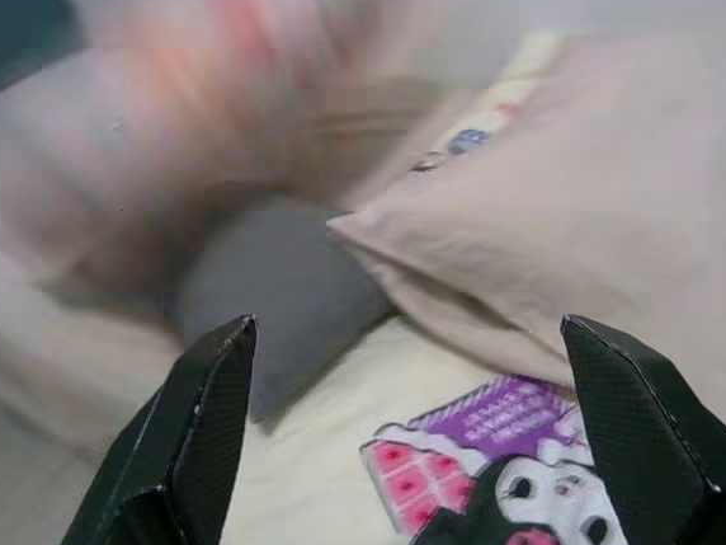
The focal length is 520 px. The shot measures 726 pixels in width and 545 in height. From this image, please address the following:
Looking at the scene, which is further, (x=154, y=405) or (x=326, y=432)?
(x=326, y=432)

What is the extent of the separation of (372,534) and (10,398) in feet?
2.496

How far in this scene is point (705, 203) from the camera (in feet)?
1.536

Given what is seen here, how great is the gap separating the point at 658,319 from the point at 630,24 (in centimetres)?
64.4

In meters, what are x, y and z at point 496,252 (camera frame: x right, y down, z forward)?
(0.126, -0.019, 0.483)

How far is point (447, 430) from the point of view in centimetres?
45.6

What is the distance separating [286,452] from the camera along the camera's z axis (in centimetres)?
46.5

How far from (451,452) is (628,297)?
0.669 feet

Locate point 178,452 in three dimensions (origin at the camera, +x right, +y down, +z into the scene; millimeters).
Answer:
(-26, 25, 72)

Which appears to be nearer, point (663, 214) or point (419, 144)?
point (663, 214)

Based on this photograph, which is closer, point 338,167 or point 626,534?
point 626,534

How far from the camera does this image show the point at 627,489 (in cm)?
8.8

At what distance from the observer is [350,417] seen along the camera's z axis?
48.1 centimetres

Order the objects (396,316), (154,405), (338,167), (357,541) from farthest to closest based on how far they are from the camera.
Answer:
(338,167) → (396,316) → (357,541) → (154,405)

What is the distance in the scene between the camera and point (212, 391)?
84mm

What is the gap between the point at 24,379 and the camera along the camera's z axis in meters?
0.776

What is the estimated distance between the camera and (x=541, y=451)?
1.420ft

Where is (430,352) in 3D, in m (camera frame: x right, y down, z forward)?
(0.069, 0.082, 0.525)

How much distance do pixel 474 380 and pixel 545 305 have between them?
9.7 cm

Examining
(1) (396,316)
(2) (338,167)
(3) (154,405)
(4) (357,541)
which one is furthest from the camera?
(2) (338,167)

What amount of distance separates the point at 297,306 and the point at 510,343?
0.209 metres

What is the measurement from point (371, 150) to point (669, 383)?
0.826 m

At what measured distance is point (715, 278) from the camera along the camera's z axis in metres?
0.426
